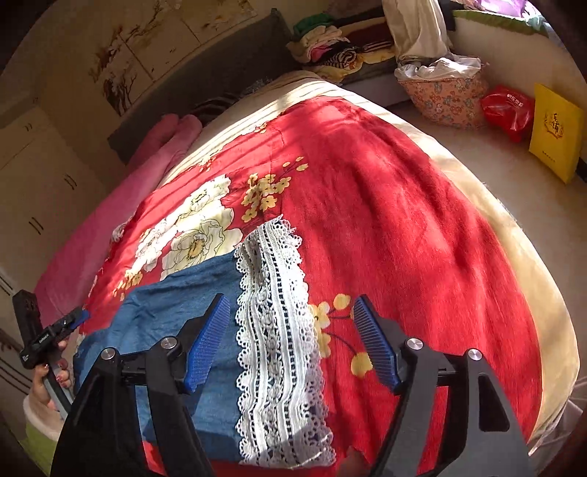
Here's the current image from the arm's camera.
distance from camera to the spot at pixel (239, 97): 147 cm
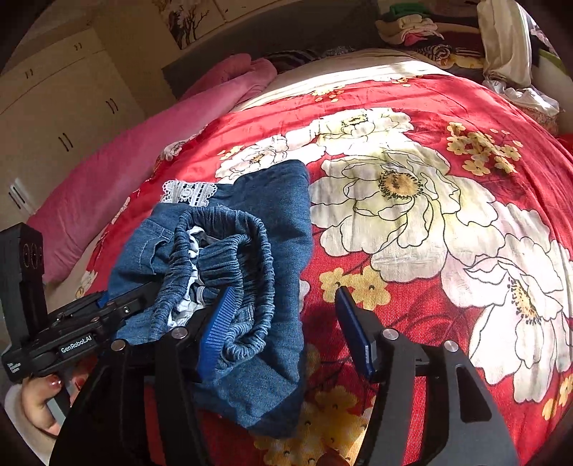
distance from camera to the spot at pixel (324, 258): 15 cm
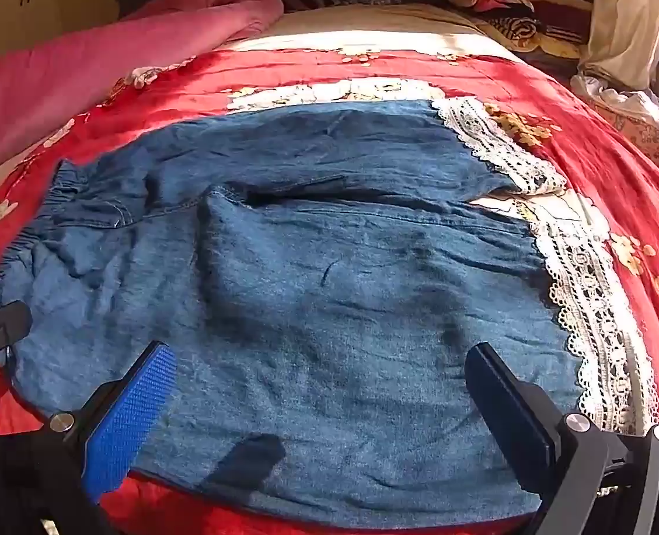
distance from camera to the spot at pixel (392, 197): 26 cm
